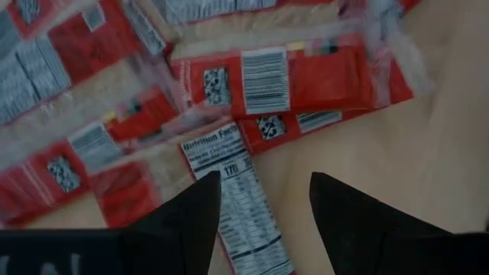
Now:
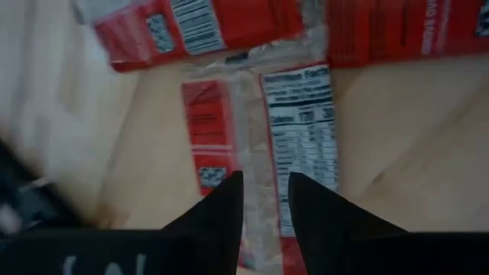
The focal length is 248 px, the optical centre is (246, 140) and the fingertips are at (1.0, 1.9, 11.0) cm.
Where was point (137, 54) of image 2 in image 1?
[41, 201]
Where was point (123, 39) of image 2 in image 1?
[19, 192]
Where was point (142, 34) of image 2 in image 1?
[42, 181]
